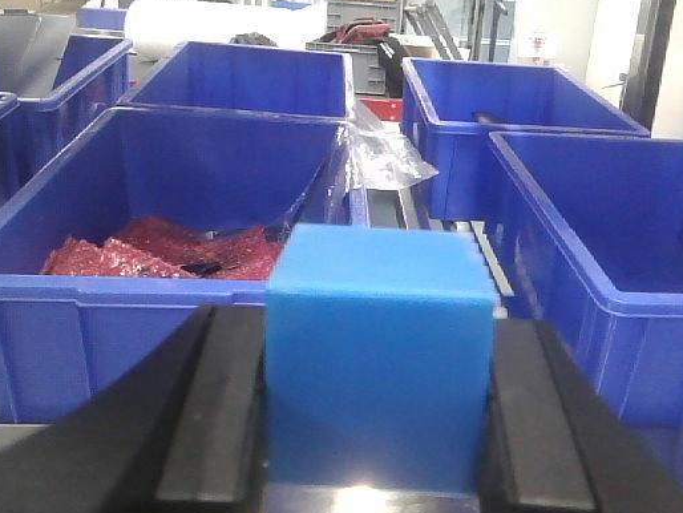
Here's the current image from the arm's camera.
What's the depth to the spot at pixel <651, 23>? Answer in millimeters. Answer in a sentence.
The depth of the spot at pixel <651, 23> is 1213 millimeters.
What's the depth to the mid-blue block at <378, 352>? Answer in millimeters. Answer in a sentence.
The depth of the mid-blue block at <378, 352> is 96 millimeters.
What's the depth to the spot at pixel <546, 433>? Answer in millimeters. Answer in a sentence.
The depth of the spot at pixel <546, 433> is 86 millimeters.
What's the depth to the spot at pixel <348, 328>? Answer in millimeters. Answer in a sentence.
The depth of the spot at pixel <348, 328> is 95 millimeters.
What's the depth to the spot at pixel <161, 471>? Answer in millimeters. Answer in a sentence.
The depth of the spot at pixel <161, 471> is 82 millimeters.
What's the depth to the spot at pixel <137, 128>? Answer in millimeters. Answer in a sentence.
The depth of the spot at pixel <137, 128> is 920 millimeters.
